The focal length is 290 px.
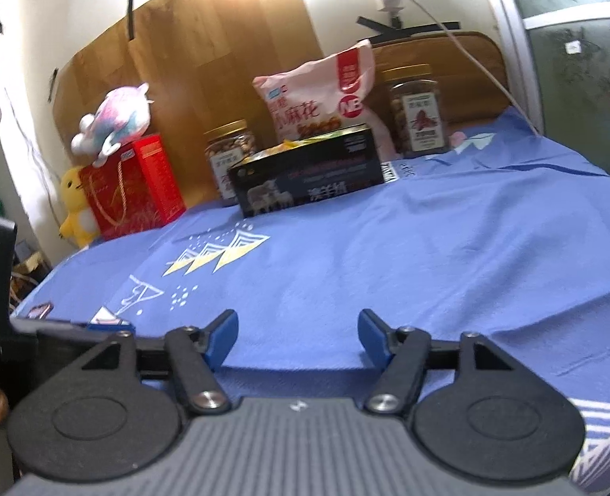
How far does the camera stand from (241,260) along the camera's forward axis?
308 mm

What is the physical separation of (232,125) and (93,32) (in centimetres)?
53.0

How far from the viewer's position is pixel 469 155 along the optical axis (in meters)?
0.385

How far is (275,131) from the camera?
1.890 feet

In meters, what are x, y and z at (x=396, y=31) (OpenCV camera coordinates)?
(0.189, -0.432, 0.446)

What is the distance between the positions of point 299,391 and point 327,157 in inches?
11.33

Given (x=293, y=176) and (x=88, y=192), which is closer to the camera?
(x=293, y=176)

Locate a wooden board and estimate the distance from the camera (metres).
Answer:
[209,66], 0.513 metres

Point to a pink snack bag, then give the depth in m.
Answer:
(318, 99), 0.473 m

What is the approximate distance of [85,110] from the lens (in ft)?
1.804

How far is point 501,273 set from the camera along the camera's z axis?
0.545 ft

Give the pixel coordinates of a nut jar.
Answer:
(228, 157)

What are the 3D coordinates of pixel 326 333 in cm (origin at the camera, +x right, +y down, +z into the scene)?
(1.4, 5.5, 18.3)

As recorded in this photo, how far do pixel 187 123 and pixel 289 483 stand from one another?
0.682 metres

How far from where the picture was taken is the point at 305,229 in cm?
32.2

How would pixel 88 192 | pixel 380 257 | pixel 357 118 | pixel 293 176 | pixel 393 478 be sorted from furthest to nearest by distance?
pixel 88 192
pixel 357 118
pixel 293 176
pixel 380 257
pixel 393 478

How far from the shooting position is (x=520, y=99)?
0.448 m

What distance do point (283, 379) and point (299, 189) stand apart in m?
0.276

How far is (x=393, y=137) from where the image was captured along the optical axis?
0.500 m
